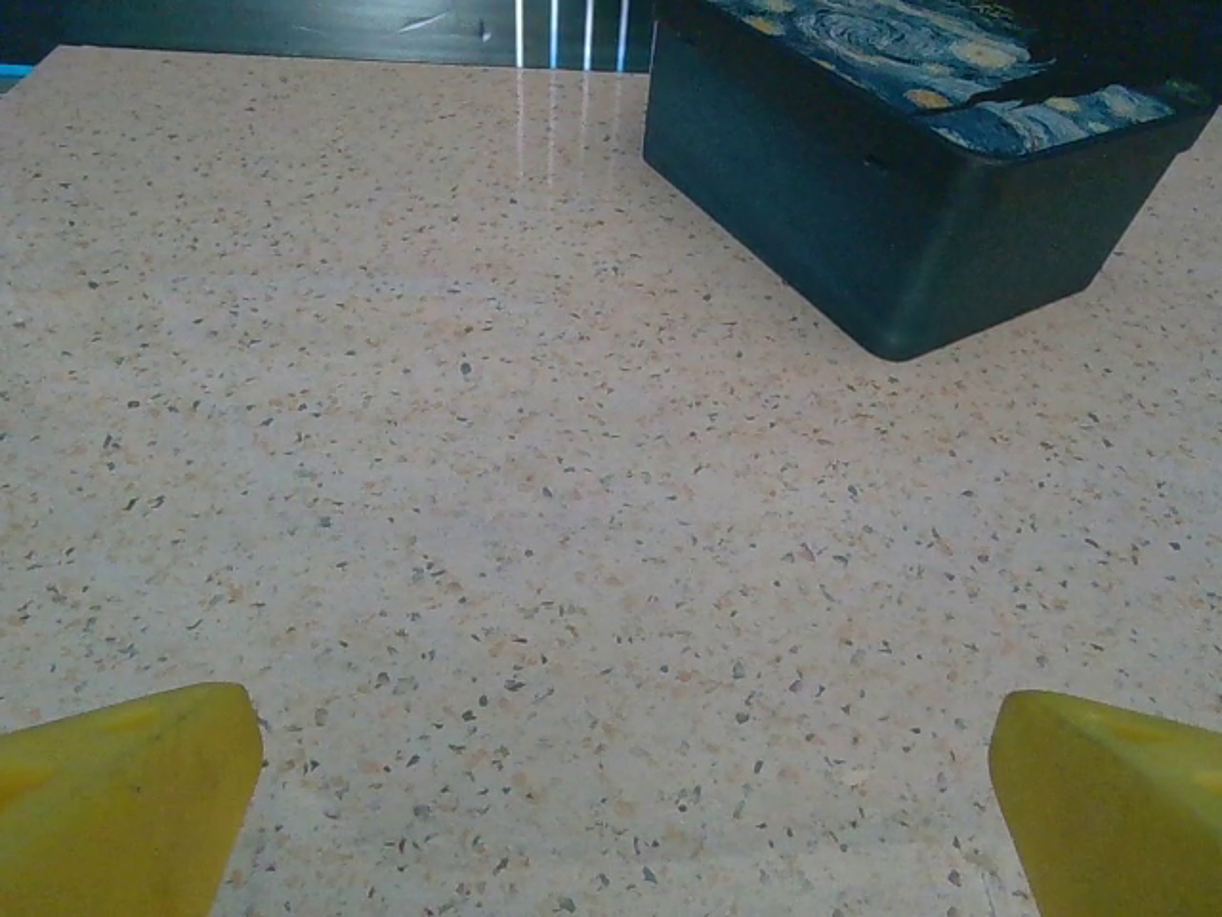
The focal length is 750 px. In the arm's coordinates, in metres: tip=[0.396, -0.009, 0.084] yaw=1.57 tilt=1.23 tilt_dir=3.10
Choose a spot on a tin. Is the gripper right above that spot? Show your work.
Tin: pixel (898, 211)
Where the gripper would land: (585, 884)
Offset right in the picture ≈ 0.088 m
Offset up in the picture ≈ 0.176 m
Picture right, in the arm's axes = (cos(yaw), sin(yaw)) = (cos(1.57), sin(1.57)) = (0.001, 1.000)
Picture up, in the arm's axes = (-sin(yaw), cos(yaw)) = (-1.000, 0.001)
Move = offset right × picture right + offset up × picture up = 0.088 × (0.001, 1.000) + 0.176 × (-1.000, 0.001) = (-0.176, 0.088) m
Target = tip + move = (0.396, -0.009) + (-0.176, 0.088) = (0.220, 0.079) m
Distance to move = √((-0.176)² + 0.088²) = 0.197 m
Lined up (within 0.02 m)? 0.197 ≥ 0.02, so no
